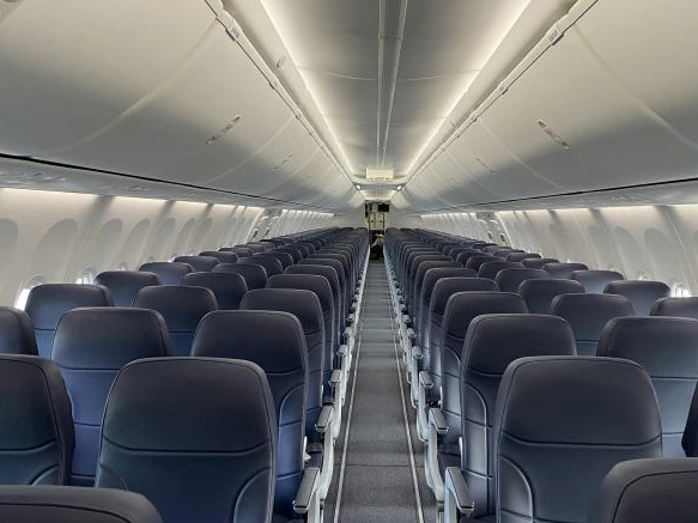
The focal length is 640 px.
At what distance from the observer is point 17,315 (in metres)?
3.31

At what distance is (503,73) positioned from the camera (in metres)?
5.31

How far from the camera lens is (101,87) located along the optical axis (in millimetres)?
3342

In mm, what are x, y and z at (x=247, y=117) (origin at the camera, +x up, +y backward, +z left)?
(1308, -5964, 926)

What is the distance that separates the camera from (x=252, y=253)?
39.4 ft

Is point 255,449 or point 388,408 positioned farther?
point 388,408

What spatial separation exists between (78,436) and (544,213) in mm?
11993

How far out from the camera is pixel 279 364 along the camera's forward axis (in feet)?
10.7

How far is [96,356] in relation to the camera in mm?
3346

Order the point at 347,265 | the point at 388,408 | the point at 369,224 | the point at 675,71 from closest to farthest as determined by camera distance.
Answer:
1. the point at 675,71
2. the point at 388,408
3. the point at 347,265
4. the point at 369,224

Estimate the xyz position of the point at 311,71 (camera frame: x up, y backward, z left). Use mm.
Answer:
(2066, -7102, 400)

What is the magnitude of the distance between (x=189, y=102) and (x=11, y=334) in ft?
6.30

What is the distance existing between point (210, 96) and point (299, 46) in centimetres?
183

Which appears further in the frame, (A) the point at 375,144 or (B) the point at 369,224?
(B) the point at 369,224

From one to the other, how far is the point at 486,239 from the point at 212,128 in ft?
69.9

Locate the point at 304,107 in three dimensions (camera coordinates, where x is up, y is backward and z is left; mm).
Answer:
(1774, -7505, 507)

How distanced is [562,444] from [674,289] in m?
7.17

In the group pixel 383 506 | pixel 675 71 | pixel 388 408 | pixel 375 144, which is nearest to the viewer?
pixel 675 71

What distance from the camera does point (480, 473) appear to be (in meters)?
3.20

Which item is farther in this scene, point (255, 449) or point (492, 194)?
point (492, 194)

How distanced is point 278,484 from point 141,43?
7.29ft

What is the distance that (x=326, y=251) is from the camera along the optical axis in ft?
37.1

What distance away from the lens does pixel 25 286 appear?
290 inches
